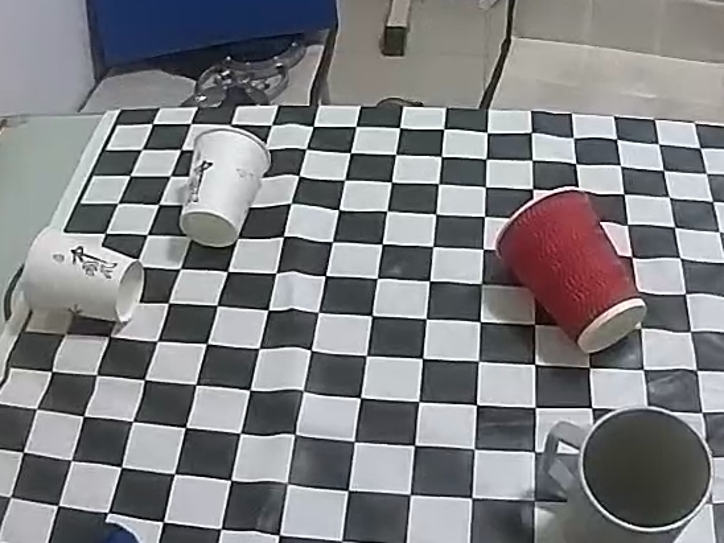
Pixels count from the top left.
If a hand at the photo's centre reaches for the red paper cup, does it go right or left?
right
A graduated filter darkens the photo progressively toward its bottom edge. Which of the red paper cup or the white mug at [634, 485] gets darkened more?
the white mug
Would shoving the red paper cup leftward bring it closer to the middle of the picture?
yes
